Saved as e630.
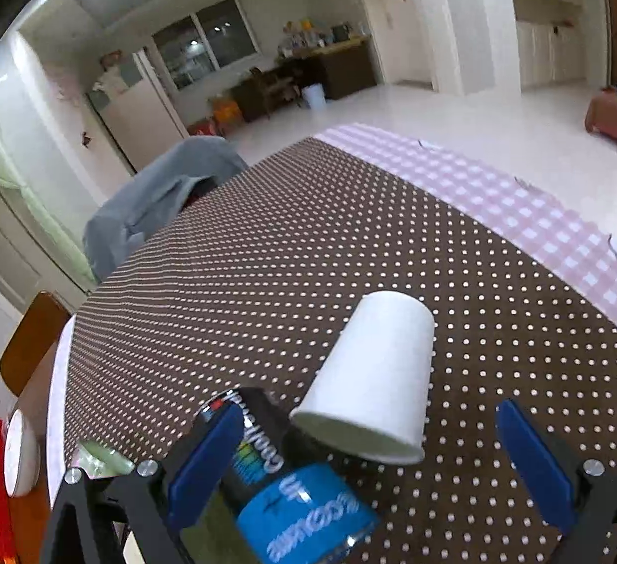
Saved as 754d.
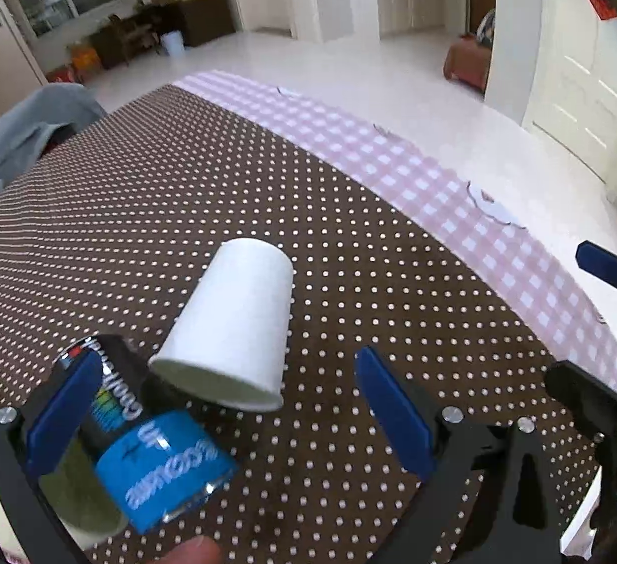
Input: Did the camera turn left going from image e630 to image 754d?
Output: no
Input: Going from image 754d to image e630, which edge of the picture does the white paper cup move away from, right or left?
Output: left
